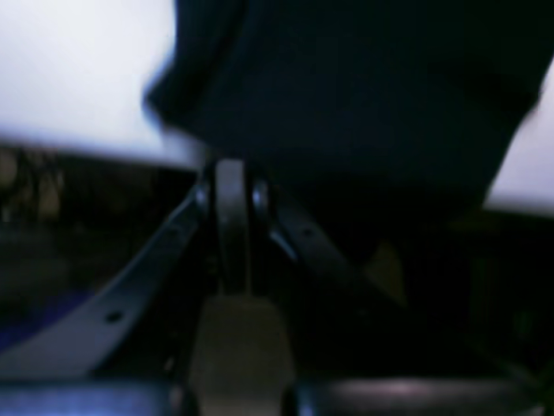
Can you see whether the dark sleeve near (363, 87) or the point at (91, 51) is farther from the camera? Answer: dark sleeve near (363, 87)
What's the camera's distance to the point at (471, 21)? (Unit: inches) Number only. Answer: 7.8
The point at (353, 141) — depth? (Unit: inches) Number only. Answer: 7.3
